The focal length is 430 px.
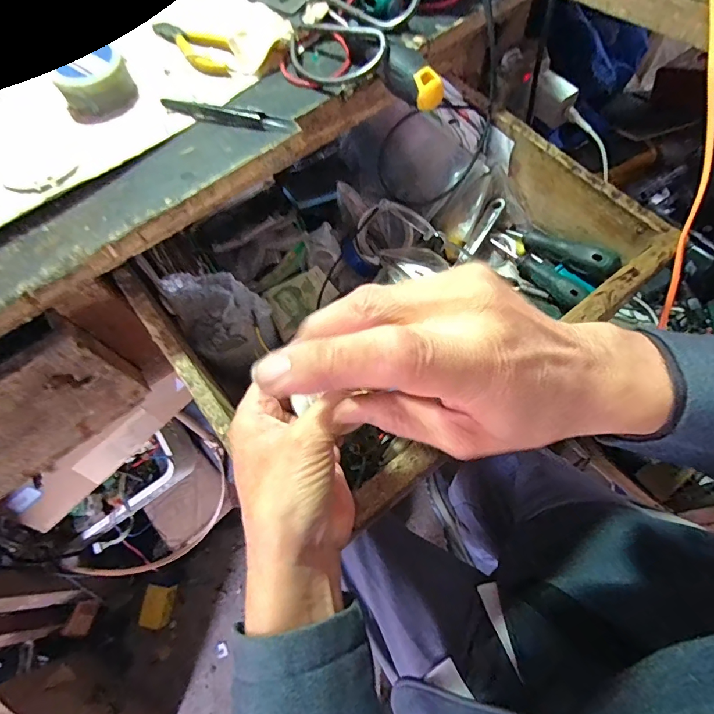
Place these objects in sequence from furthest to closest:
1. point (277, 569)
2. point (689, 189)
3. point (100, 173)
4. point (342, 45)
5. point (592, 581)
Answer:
1. point (689, 189)
2. point (592, 581)
3. point (342, 45)
4. point (100, 173)
5. point (277, 569)

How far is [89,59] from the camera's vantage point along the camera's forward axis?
316 mm

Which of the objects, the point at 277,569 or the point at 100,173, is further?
the point at 100,173

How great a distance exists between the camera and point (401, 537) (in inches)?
19.19

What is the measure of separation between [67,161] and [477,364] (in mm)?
332

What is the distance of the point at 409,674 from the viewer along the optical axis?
421 millimetres

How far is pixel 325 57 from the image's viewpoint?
0.343m

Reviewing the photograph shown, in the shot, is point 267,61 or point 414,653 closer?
point 267,61

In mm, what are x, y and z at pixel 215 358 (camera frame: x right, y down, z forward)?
(-132, 1, 396)

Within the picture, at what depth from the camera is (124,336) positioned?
1.370 feet

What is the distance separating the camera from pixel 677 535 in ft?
1.363

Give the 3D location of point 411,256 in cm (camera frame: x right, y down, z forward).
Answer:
(5.7, -10.4, 44.0)

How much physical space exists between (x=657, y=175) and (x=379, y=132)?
0.471 m

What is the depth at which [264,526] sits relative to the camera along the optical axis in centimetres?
22.5

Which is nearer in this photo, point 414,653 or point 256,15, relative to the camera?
point 256,15

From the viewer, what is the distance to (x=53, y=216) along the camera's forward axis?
0.292 meters

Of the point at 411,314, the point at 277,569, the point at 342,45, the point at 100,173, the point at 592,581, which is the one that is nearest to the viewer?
the point at 411,314

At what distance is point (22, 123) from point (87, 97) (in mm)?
61

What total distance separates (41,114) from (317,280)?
0.264 metres

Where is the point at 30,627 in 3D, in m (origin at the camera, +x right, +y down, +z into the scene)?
(-0.603, 0.500, 0.786)

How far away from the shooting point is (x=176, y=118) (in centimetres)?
31.9

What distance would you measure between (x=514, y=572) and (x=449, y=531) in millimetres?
432

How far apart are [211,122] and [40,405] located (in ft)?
0.914
